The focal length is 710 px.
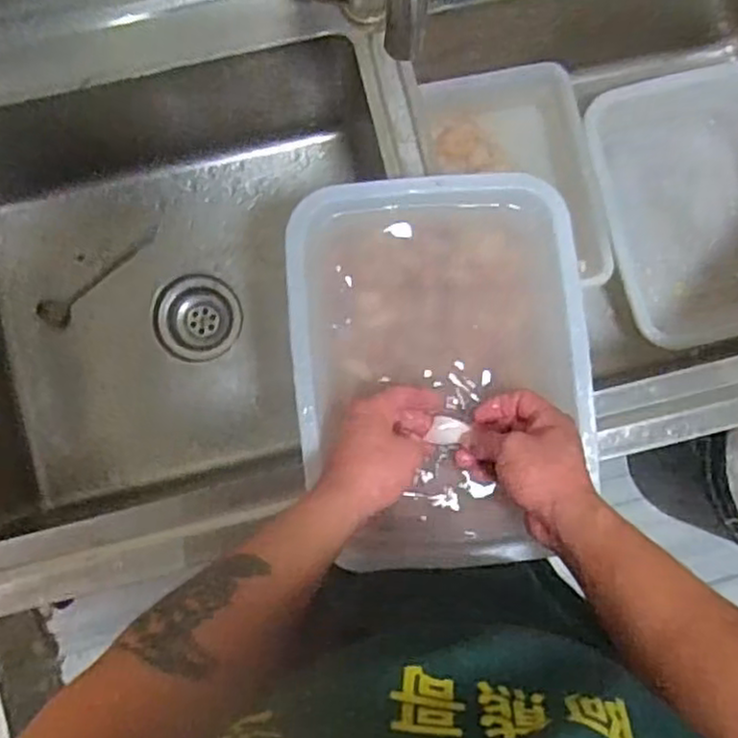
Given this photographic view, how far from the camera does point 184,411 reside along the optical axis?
936mm

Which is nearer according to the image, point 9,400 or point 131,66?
point 131,66

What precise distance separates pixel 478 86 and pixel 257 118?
0.947ft

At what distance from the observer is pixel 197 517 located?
0.71 metres

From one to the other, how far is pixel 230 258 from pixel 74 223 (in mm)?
204

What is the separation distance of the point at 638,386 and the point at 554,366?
0.13 metres

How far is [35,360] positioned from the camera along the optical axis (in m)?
0.92

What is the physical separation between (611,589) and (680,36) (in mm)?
842

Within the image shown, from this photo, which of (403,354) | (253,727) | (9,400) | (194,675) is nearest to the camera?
(253,727)

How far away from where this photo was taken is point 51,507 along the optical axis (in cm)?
89.6

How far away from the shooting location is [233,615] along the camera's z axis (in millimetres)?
413

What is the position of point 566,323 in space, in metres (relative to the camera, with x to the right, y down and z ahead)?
(0.173, -0.040, 0.626)

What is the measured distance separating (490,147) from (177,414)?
0.54 meters

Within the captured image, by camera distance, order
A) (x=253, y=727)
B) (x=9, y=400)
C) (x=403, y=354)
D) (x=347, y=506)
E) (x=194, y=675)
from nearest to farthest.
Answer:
(x=253, y=727) < (x=194, y=675) < (x=347, y=506) < (x=403, y=354) < (x=9, y=400)

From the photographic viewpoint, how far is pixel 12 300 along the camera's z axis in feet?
2.98

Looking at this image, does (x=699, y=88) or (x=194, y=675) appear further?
(x=699, y=88)

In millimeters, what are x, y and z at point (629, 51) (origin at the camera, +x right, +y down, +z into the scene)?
(376, -457, 1029)

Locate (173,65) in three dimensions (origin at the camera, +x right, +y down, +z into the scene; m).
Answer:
(-0.228, -0.354, 0.835)

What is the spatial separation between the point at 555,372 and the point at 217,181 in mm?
540

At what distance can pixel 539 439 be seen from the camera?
55.7 cm

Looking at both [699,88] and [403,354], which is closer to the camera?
[403,354]

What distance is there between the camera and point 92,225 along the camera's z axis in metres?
0.93

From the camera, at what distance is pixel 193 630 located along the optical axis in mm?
392
